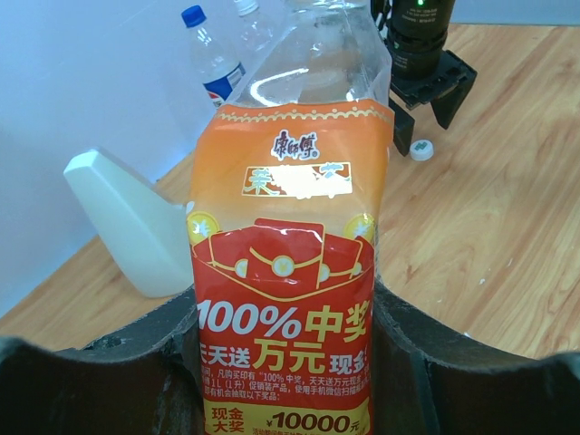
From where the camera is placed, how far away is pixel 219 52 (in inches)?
22.77

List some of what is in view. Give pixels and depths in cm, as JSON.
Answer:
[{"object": "small orange-label bottle", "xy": [284, 273], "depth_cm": 8.5}]

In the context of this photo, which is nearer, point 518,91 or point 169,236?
point 169,236

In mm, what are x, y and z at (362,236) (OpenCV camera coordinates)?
(16, 4, 86)

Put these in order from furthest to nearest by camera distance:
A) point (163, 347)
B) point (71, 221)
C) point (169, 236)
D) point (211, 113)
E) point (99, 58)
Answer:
point (211, 113)
point (71, 221)
point (99, 58)
point (169, 236)
point (163, 347)

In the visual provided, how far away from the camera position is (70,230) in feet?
2.211

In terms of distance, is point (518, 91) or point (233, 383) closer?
point (233, 383)

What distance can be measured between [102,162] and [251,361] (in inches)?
15.97

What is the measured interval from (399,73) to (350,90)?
0.354 m

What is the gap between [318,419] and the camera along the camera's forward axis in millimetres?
86

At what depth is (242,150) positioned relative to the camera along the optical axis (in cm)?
9.5

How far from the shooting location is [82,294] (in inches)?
23.30

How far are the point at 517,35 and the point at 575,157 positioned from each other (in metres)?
0.302

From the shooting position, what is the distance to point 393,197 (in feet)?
1.638

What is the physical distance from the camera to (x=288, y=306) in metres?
0.085

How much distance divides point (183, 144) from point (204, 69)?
0.709ft

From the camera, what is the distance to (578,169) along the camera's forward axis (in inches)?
16.87

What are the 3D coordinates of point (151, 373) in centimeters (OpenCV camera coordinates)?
(-1.9, 2.2, 5.5)
